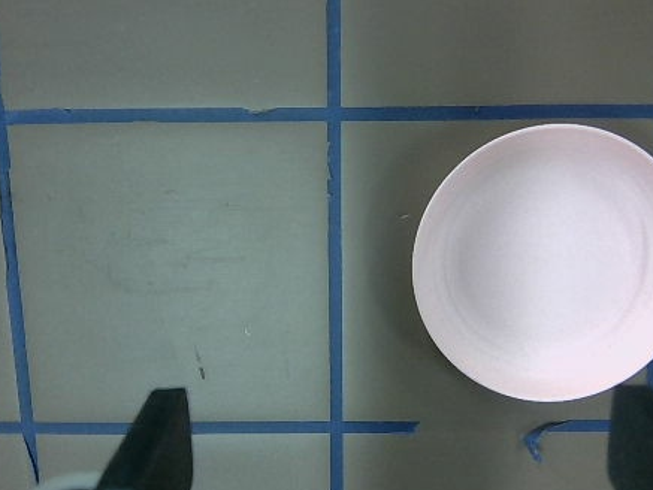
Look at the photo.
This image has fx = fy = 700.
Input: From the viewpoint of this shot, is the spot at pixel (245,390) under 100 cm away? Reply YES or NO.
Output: YES
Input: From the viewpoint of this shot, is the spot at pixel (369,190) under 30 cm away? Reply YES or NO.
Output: NO
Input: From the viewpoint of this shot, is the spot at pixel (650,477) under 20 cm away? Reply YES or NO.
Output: YES
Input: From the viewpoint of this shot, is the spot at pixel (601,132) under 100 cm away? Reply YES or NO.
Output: YES
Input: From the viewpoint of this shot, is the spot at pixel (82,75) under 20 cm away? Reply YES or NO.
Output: NO
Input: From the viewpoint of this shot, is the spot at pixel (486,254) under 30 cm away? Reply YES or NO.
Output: NO
